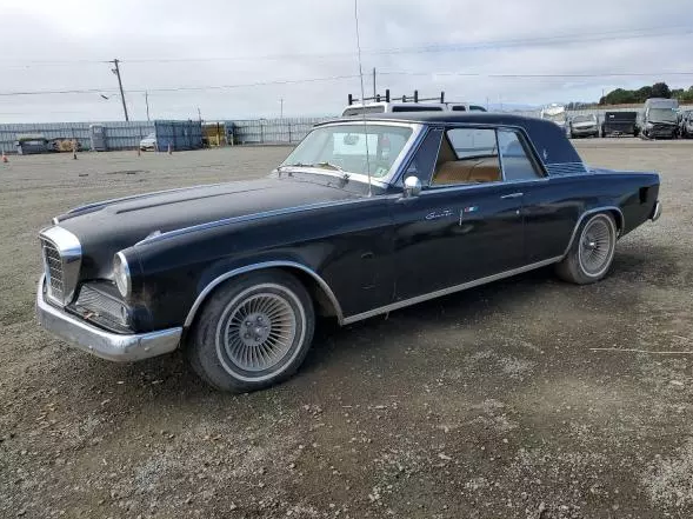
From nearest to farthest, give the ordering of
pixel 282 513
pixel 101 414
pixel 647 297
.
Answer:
pixel 282 513 → pixel 101 414 → pixel 647 297

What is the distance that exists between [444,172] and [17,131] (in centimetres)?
4875

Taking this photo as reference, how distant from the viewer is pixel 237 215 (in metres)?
3.39

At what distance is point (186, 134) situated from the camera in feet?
144

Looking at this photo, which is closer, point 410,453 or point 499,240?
point 410,453

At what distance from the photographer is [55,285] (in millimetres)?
3531

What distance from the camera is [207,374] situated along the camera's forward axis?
3.24m

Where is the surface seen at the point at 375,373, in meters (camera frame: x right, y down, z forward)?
(0.18, 0.71, 3.59)

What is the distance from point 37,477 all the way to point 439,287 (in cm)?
266

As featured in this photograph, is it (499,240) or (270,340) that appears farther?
(499,240)

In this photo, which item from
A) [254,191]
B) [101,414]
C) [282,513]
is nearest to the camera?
[282,513]

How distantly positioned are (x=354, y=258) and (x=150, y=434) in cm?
153

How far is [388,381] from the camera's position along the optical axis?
3.48 meters

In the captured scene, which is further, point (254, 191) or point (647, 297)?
point (647, 297)

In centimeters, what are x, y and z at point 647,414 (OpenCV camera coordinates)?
(159, 82, 303)

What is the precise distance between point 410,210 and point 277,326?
1.18 m

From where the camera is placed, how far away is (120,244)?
3.19 metres

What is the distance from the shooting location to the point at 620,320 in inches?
172

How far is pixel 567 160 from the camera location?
5125mm

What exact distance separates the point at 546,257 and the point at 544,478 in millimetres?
2673

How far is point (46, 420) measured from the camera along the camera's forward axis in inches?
124

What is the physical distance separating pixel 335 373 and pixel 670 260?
4246mm

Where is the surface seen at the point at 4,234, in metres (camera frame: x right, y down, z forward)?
(-4.84, -0.35, 8.24)
